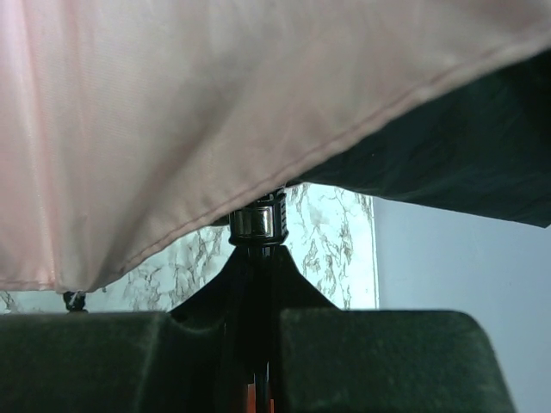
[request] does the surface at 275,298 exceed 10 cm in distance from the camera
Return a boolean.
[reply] false
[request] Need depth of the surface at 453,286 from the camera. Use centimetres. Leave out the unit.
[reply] 60.4
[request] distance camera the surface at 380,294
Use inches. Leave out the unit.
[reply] 29.6
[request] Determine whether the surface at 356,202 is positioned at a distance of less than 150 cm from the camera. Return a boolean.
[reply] true
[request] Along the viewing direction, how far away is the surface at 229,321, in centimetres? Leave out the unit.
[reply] 7.0
